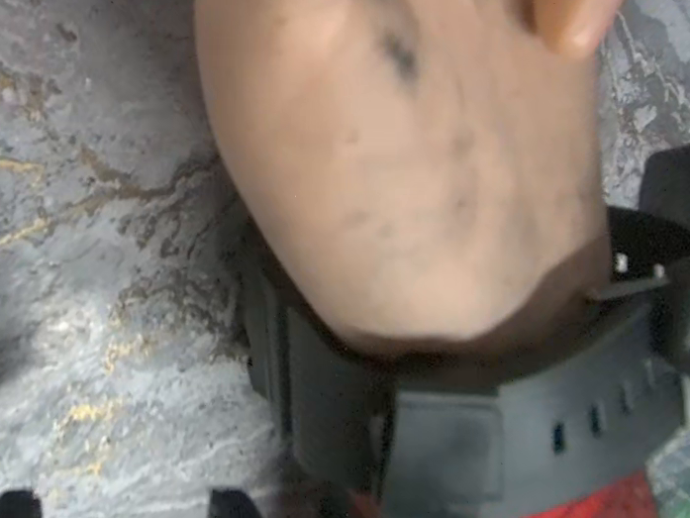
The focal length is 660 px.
Q: Quick one: pixel (193, 417) nearer the lens than pixel (484, 91)?
A: No
Q: For this photo, is pixel (328, 8) or pixel (46, 497) closer to the camera?
A: The nearer one is pixel (328, 8).
Q: I'd like the distance from the camera to pixel (565, 54).
A: Depth: 3.9 in.
Q: How far from the camera would you say pixel (252, 159) is?
A: It's roughly 3.1 in from the lens.
